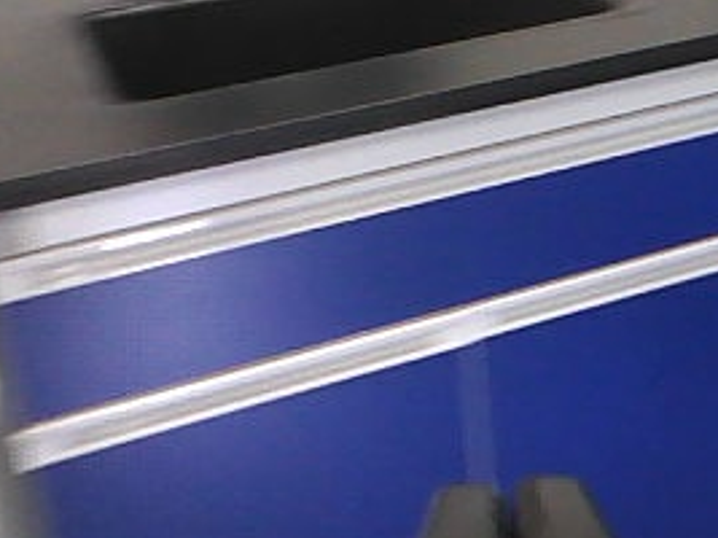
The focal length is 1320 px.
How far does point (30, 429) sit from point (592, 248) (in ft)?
1.667

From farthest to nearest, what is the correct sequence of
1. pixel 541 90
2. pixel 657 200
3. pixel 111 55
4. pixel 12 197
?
pixel 111 55, pixel 657 200, pixel 541 90, pixel 12 197

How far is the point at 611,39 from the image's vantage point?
45.71 inches

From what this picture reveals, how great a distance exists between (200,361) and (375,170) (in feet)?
0.710

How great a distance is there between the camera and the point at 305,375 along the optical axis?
45.78 inches

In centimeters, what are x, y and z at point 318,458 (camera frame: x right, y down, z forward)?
(-3.4, 16.9, 119.7)

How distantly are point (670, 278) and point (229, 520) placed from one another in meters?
0.465

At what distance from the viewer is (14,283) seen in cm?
105.6

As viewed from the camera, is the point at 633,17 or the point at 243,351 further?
the point at 633,17

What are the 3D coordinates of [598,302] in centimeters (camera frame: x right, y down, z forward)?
(22.5, 3.1, 122.7)

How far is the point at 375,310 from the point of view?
115.9 centimetres

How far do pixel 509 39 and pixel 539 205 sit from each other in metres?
0.160

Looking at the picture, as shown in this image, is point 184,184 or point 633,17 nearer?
point 184,184

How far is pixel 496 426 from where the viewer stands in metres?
1.245

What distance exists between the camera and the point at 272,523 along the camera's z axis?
1209 mm

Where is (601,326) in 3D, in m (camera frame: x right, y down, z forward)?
(0.230, 0.055, 1.239)

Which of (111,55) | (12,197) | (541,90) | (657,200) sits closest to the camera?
(12,197)

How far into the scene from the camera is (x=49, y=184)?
102.3 centimetres

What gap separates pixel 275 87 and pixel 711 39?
383 millimetres

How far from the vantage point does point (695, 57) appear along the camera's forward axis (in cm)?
113.9

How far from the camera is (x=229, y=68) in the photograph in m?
1.524

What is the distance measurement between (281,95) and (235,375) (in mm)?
240

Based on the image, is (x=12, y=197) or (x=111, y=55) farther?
(x=111, y=55)
